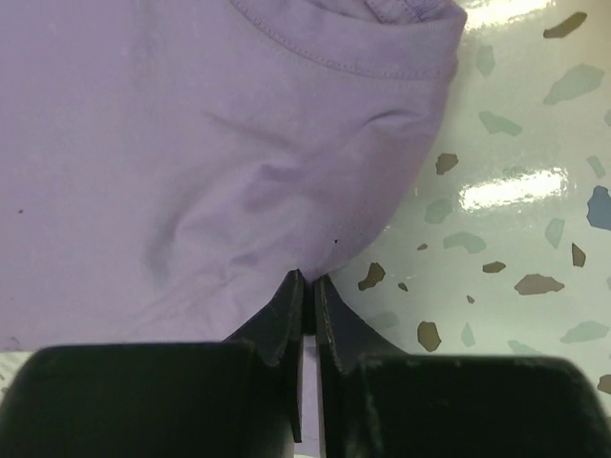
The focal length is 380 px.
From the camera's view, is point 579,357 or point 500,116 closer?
point 500,116

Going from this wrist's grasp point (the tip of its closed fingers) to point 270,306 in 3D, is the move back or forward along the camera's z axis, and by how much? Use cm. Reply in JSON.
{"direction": "back", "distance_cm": 4.6}

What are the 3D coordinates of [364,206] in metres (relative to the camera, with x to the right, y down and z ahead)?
(0.025, -0.014, 0.186)

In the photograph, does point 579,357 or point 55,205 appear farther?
point 55,205

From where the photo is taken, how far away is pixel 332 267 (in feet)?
0.658

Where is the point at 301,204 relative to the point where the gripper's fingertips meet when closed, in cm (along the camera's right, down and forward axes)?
(-0.5, -3.3, 4.0)

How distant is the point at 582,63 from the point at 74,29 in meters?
0.223

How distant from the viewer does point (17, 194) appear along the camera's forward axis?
214 mm

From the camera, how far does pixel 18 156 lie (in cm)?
20.6

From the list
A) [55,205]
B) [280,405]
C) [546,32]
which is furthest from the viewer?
[55,205]

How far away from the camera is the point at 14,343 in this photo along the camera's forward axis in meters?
0.252

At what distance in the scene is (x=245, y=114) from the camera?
0.581ft

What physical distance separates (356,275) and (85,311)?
0.570 feet

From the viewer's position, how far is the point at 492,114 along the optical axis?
0.158 m

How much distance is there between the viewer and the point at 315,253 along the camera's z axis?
0.197 metres

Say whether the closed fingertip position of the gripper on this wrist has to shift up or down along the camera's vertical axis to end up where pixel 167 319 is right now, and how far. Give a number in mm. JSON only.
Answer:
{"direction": "down", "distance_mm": 34}

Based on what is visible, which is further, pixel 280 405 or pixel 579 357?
pixel 579 357

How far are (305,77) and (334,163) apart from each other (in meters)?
0.041

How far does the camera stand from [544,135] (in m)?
0.156

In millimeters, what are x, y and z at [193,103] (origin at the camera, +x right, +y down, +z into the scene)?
(-58, -64, 181)

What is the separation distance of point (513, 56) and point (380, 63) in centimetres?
5.2

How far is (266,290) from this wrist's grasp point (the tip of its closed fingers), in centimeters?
6.6

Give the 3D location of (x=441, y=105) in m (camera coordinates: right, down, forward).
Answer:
(0.055, -0.055, 0.160)

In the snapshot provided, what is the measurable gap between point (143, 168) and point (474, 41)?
0.167m

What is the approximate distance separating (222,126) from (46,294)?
163 millimetres

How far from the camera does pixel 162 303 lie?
0.742 feet

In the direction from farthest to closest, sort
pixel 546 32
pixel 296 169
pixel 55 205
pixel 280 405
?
pixel 55 205 > pixel 296 169 > pixel 546 32 > pixel 280 405
